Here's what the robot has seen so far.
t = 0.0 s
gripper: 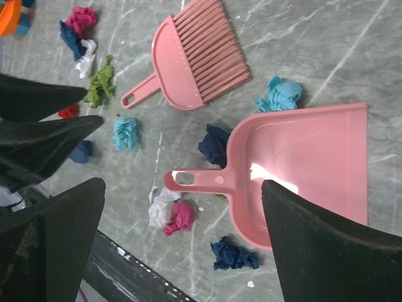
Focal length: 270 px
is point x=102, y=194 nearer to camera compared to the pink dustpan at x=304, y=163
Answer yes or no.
Yes.

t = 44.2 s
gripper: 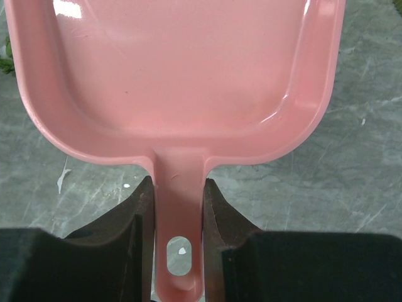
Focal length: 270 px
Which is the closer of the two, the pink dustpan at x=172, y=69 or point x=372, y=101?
The pink dustpan at x=172, y=69.

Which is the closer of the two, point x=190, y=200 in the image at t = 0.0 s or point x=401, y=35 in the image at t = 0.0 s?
Point x=401, y=35 in the image at t = 0.0 s.

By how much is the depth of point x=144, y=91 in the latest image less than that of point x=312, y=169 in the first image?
132 mm.

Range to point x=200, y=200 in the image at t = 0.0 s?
352 mm.

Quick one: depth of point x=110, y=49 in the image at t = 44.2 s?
133 mm.

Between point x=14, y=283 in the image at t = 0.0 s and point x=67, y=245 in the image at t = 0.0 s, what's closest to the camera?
Point x=14, y=283 in the image at t = 0.0 s.

